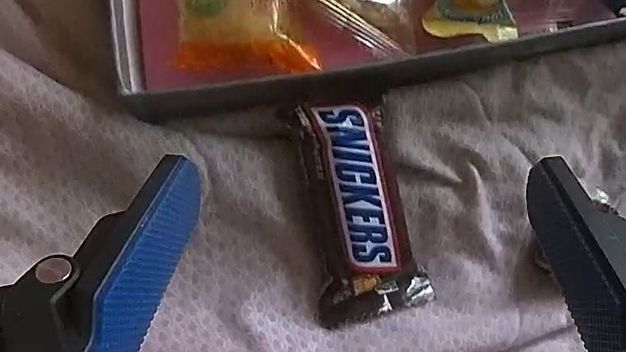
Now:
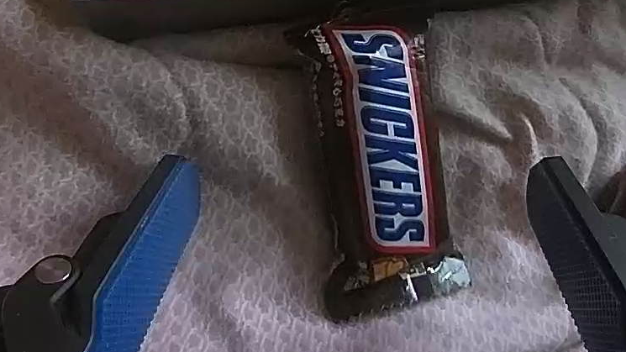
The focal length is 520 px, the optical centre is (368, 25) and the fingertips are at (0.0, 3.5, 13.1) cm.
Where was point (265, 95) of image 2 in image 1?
[264, 158]
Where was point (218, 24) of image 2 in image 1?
[227, 109]
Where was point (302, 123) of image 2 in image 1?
[293, 178]
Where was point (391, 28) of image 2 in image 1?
[355, 104]
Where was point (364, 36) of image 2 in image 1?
[334, 111]
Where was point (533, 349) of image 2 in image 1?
[487, 345]
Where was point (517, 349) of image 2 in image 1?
[473, 345]
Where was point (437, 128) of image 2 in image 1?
[397, 177]
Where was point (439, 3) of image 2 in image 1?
[392, 82]
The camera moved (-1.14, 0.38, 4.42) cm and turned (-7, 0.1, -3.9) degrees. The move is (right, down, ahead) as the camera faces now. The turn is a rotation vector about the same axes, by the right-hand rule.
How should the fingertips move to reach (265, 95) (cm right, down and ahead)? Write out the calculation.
Same point in image 1: (264, 158)
Lens distortion: too large to triangulate
Depth by eye ≈ 12.2 cm
Right of the camera = (x - centre x) × depth / focal length = (265 - 368) × 12.2 / 520 = -2.4 cm
Down from the camera = (y - centre y) × depth / focal length = (95 - 25) × 12.2 / 520 = 1.6 cm
From the fingertips = (right, down, depth) - fingertips = (-2.4, 1.6, 12.2) - (0.0, 3.5, 13.1) = (-2.4, -1.9, -0.9) cm
If I closed now, would that point be between the fingertips? no
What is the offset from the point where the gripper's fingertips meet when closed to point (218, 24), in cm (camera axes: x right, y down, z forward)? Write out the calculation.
Same point in image 1: (227, 109)
Lens distortion: too large to triangulate
Depth by eye ≈ 12.1 cm
Right of the camera = (x - centre x) × depth / focal length = (218 - 368) × 12.1 / 520 = -3.5 cm
Down from the camera = (y - centre y) × depth / focal length = (24 - 25) × 12.1 / 520 = 0.0 cm
From the fingertips = (right, down, depth) - fingertips = (-3.5, 0.0, 12.1) - (0.0, 3.5, 13.1) = (-3.5, -3.5, -1.0) cm
If I closed now, would that point be between the fingertips? no
